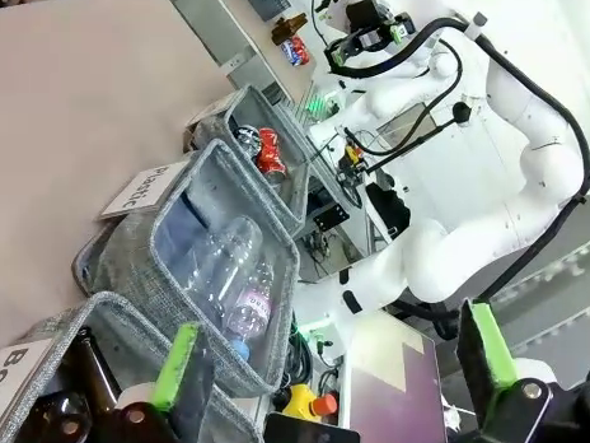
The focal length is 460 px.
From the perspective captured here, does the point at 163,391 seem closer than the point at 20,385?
Yes

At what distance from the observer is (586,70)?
294.3cm

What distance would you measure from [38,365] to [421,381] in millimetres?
1282

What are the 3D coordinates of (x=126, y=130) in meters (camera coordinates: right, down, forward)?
(-0.230, -0.125, 0.596)

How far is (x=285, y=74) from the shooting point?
193.9 centimetres

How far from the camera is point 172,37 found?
871 millimetres

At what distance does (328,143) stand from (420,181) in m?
1.902

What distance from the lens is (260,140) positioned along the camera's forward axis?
0.910 metres

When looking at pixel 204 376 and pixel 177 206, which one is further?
pixel 177 206

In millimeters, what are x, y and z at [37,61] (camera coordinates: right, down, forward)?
(-317, -197, 485)

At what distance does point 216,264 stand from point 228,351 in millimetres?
198

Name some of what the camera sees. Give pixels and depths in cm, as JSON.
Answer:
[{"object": "red can", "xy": [267, 150], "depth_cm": 91.5}]

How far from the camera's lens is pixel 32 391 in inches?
9.15

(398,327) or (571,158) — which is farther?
(398,327)

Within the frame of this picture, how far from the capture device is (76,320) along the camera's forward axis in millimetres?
293

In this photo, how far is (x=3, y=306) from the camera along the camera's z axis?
0.324 meters

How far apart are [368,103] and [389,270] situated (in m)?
1.033

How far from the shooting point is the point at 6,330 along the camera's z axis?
31.9cm
